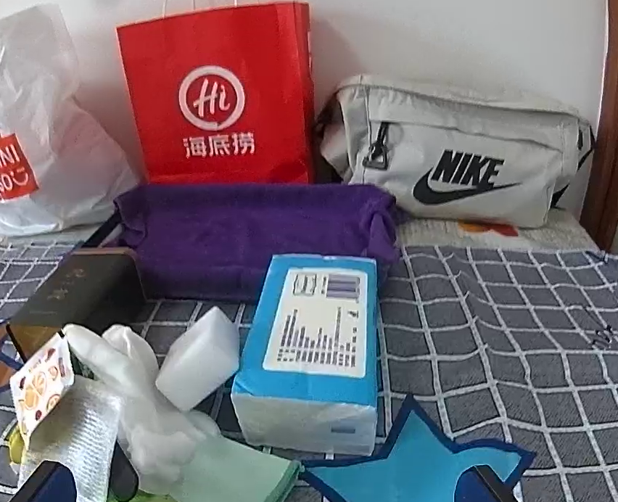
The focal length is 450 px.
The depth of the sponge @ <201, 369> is 262 millimetres.
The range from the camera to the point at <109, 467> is 204 millimetres.
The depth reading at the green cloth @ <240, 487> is 226 millimetres.
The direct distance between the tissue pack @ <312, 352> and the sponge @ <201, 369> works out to 71 millimetres.
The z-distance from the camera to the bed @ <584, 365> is 332 millimetres.
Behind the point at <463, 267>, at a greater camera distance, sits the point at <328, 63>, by 154 millimetres.
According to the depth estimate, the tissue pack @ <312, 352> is 280 millimetres from the camera.
